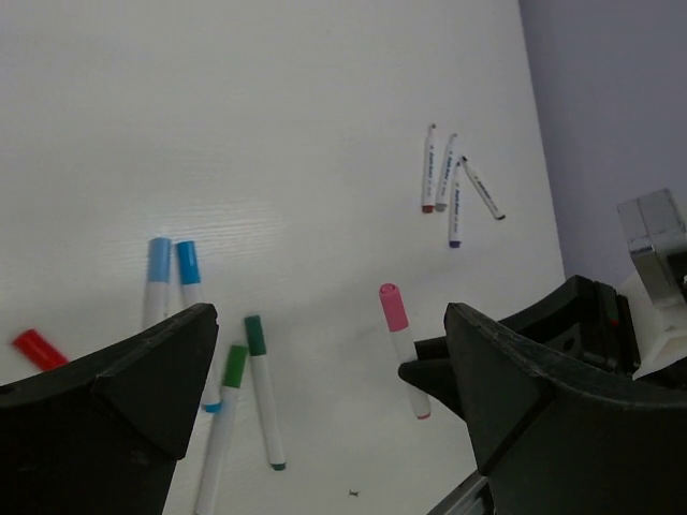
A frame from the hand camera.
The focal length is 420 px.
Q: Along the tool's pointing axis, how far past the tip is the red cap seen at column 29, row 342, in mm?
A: 29 millimeters.
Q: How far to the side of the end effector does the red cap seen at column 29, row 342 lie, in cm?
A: Left 16.9 centimeters.
